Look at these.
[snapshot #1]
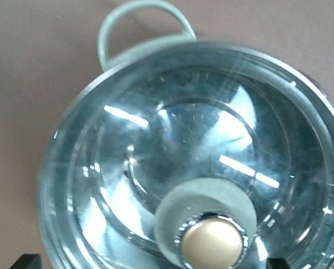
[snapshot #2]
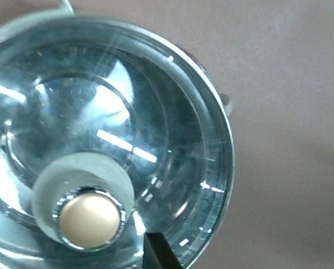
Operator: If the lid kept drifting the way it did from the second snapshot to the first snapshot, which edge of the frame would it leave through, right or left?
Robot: Right.
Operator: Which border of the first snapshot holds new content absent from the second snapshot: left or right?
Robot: Left.
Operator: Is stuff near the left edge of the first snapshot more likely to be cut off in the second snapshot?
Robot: Yes.
